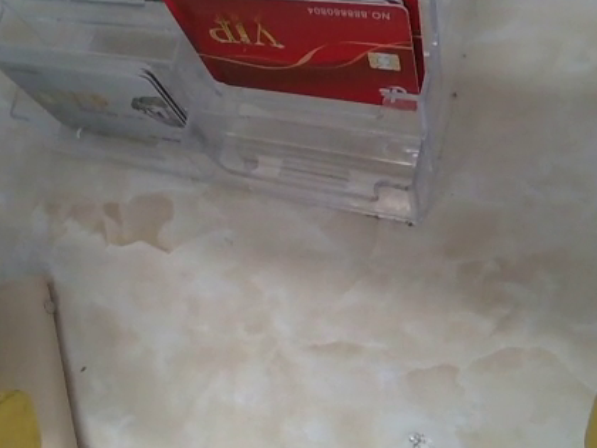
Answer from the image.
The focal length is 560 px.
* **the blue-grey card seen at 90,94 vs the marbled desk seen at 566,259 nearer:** The marbled desk.
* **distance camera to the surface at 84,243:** 0.27 m.
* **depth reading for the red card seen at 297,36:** 0.19 m.
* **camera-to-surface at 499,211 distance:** 0.21 m.
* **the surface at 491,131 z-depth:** 0.22 m.
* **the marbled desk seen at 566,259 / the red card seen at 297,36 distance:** 0.13 m.
